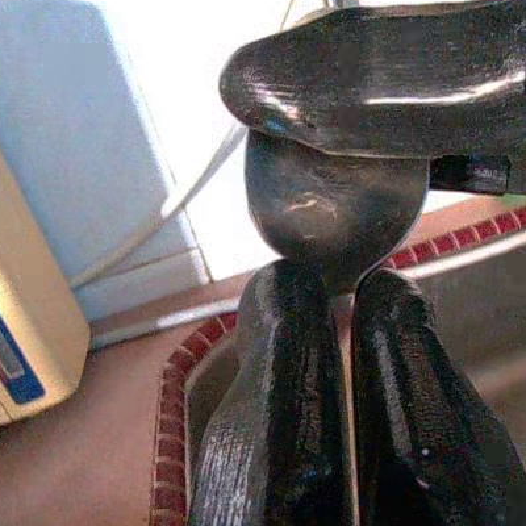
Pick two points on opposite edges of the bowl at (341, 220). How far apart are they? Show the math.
Physical size ≈ 3.4 cm
Opposite edges: (247, 204), (406, 232)
Size in pixels = √((406 - 247)² + (232 - 204)²) = 161 px
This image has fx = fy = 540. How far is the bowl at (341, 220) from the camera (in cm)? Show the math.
Distance = focal length · physical size / size in pixels = 540 · 3.4 / 161 = 11.4 cm
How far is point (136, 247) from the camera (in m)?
0.465
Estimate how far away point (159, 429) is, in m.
0.315
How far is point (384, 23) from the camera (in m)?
0.093
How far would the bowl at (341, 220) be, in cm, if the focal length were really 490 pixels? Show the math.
Distance = focal length · physical size / size in pixels = 490 · 3.4 / 161 = 10.3 cm
